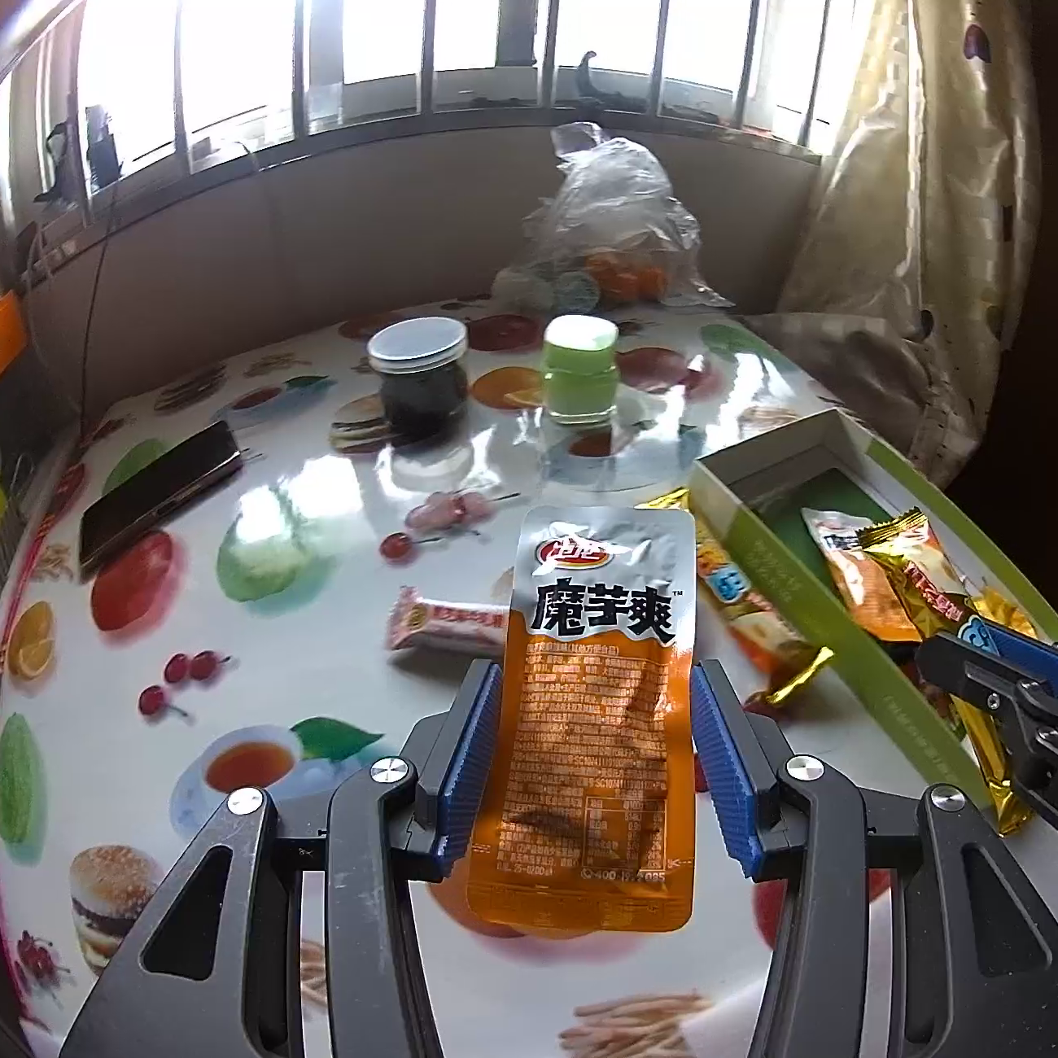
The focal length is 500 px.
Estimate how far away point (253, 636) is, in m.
0.217
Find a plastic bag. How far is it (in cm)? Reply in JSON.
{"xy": [614, 240], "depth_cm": 41.9}
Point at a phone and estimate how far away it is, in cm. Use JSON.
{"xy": [207, 456], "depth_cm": 29.2}
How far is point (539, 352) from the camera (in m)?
0.419
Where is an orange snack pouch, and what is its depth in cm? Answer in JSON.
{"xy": [583, 835], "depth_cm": 10.6}
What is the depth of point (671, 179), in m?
0.522
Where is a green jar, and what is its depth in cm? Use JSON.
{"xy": [583, 376], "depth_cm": 31.8}
